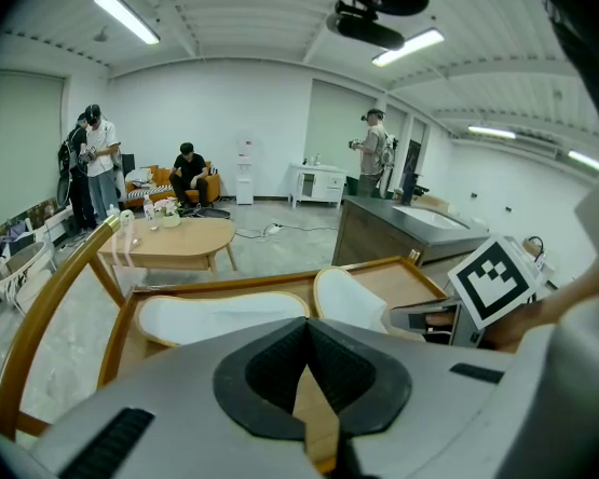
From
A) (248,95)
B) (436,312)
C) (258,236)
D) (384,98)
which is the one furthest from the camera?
(384,98)

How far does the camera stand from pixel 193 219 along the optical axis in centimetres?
104.9

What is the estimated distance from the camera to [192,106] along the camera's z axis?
2.07 m

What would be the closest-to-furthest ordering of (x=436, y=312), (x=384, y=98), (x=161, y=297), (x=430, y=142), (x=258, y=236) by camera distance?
(x=436, y=312), (x=161, y=297), (x=258, y=236), (x=384, y=98), (x=430, y=142)

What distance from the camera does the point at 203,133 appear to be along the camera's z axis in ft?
7.71

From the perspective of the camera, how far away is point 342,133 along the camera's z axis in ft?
9.64

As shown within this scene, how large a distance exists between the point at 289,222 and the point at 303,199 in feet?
2.60

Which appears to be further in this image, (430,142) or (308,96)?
(430,142)

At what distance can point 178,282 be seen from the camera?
110.2 centimetres

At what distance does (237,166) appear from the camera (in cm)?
252.2

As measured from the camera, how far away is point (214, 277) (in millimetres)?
860

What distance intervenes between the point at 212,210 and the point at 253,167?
1.23 meters

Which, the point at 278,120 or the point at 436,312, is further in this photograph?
the point at 278,120

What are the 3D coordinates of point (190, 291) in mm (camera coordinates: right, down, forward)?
(-196, 93, 256)

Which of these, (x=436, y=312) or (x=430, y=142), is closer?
(x=436, y=312)

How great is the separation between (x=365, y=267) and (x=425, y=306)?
0.21 metres

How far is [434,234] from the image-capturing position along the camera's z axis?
41.8cm

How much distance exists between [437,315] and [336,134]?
3.61 metres

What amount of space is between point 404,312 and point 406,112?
15.820ft

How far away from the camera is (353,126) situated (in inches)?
114.79

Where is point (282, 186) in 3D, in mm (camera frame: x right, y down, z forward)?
(-340, -1048, 3107)

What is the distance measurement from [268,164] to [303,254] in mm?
2073

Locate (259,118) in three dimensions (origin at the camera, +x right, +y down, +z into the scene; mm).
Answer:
(-709, -2131, 2451)
